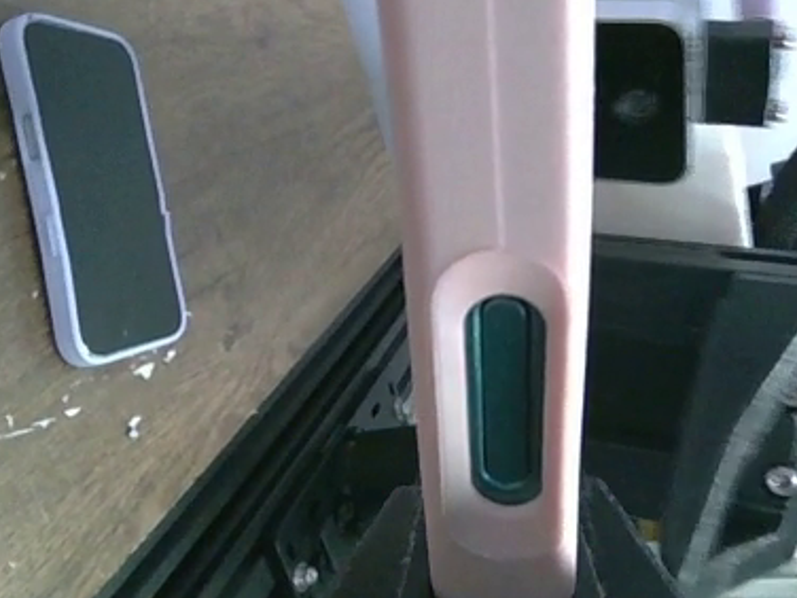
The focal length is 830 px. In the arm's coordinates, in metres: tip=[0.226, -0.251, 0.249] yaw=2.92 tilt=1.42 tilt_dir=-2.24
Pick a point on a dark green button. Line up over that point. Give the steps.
Dark green button: at (499, 401)
Where the gripper would land: left of the image
Error right in the image ≈ -0.035 m (as if seen from straight overhead; perspective puts the point's pixel right of the landing spot)
Error up in the image ≈ -0.003 m
Image right, in the arm's axes = (cos(yaw), sin(yaw)) = (cos(2.92), sin(2.92)) = (-0.976, 0.220)
Image up, in the arm's axes = (-sin(yaw), cos(yaw)) = (-0.220, -0.976)
Move = error right · image right + error up · image up = -0.035 · (-0.976, 0.220) + (-0.003) · (-0.220, -0.976) = (0.035, -0.005) m
New position = tip + move = (0.226, -0.251) + (0.035, -0.005) = (0.261, -0.256) m
Distance to move = √(0.035² + (-0.005)²) = 0.035 m
Lined up before moving (within 0.02 m)? 0.035 ≥ 0.02, so no
